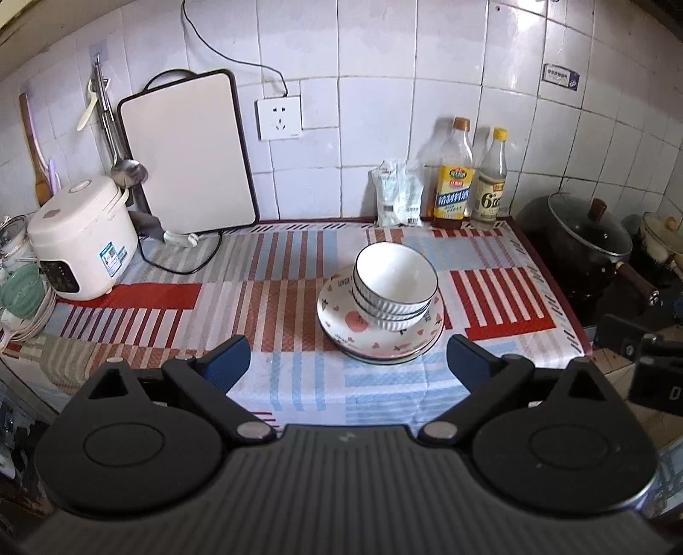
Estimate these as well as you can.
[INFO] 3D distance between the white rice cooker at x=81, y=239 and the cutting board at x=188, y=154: 29 centimetres.
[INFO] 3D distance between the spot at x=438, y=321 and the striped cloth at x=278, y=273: 32 centimetres.
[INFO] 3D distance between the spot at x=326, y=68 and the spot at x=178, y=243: 50 centimetres.
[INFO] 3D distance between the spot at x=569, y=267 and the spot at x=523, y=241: 14 centimetres.
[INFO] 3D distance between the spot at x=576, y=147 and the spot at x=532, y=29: 35 centimetres.
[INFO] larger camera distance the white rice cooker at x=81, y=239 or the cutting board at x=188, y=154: The cutting board.
